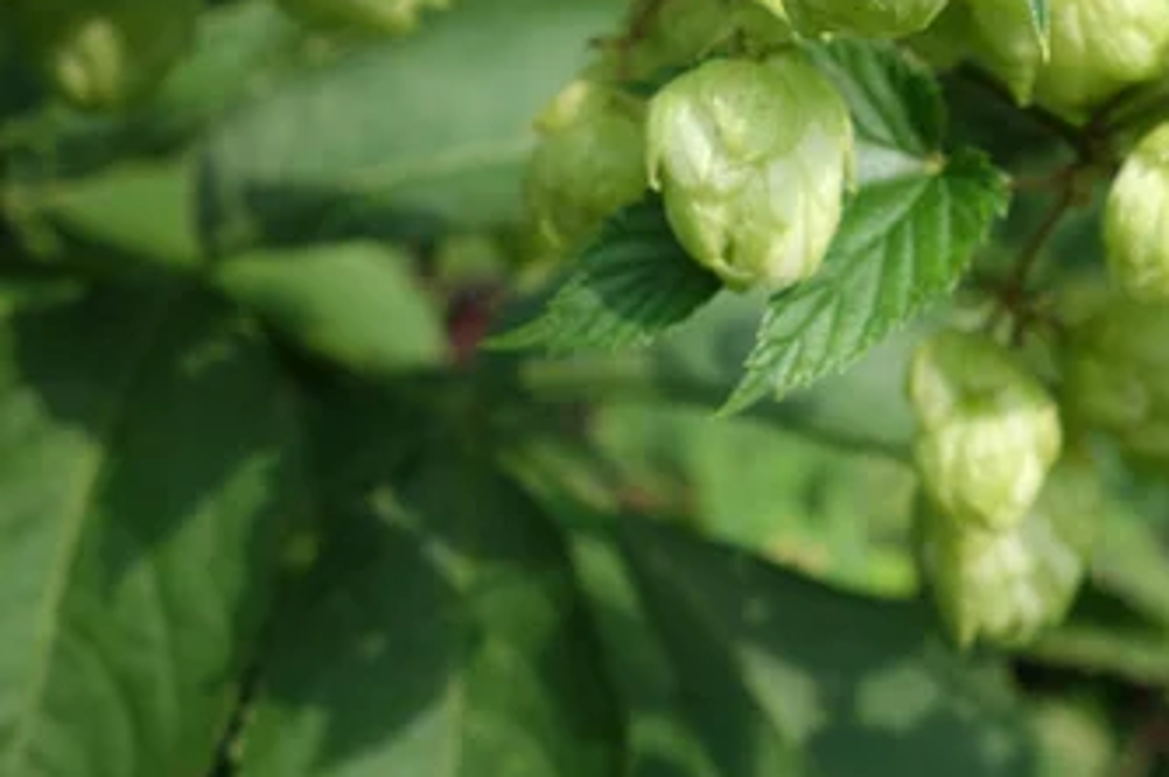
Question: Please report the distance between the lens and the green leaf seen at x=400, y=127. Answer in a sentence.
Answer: The distance from the camera to the green leaf seen at x=400, y=127 is 34.2 cm.

